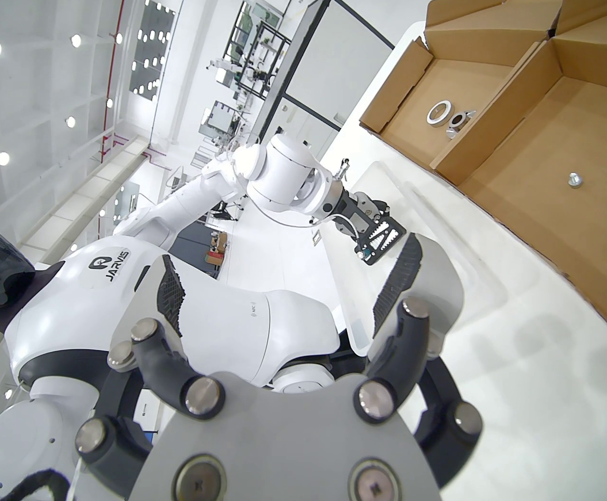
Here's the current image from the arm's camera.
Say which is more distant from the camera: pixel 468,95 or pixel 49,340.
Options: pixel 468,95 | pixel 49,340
pixel 468,95

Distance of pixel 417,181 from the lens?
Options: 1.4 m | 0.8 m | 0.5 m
0.5 m

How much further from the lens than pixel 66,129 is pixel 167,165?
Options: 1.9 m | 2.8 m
1.9 m

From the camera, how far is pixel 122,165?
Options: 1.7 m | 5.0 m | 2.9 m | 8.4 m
5.0 m

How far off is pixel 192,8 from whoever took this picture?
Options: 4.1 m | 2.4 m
4.1 m

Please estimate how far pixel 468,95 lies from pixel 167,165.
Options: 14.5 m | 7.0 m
7.0 m

